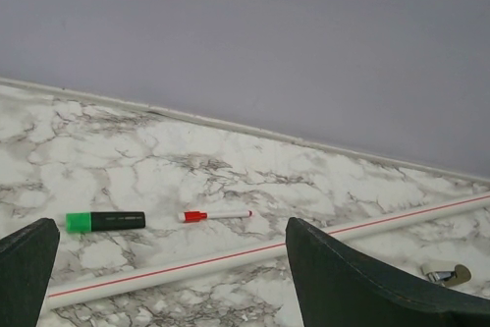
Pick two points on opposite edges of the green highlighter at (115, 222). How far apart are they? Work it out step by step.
Real size ≈ 10.2 cm
Edge pixels: (66, 222), (144, 222)
Apparent size = 144 - 66 = 78 px
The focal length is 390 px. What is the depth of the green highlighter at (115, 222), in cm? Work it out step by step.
Distance = focal length * real size / apparent size = 390 * 10.2 / 78 = 51.0 cm
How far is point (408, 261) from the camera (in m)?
0.594
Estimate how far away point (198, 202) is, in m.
0.569
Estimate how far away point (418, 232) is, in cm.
62.8
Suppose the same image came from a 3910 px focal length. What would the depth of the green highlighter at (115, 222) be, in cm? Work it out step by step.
Distance = focal length * real size / apparent size = 3910 * 10.2 / 78 = 511.3 cm
